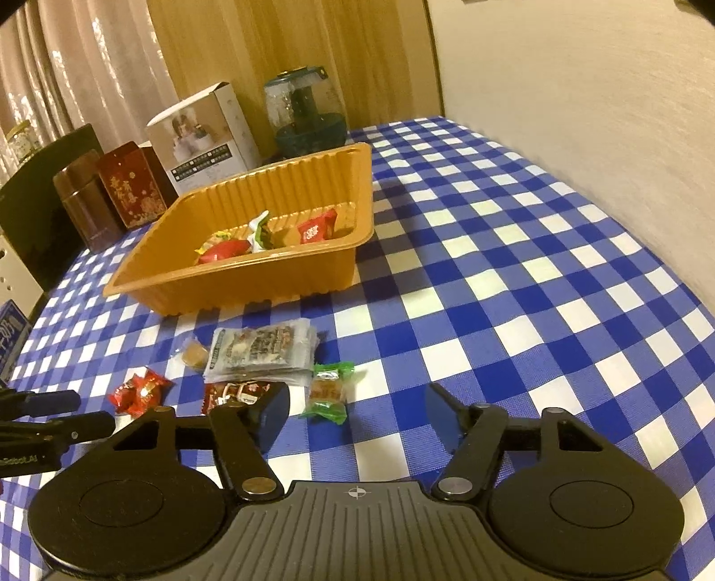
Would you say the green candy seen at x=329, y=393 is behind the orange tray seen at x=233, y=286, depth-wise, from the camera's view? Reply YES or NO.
NO.
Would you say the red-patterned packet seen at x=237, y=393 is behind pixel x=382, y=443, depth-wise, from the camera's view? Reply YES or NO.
YES.
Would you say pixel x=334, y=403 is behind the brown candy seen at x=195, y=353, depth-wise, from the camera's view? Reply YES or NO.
NO.
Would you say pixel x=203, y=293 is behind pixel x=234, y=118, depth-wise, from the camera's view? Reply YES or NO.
NO.
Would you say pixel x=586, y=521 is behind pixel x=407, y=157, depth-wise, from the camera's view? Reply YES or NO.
NO.
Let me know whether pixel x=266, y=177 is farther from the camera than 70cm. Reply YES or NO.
NO.
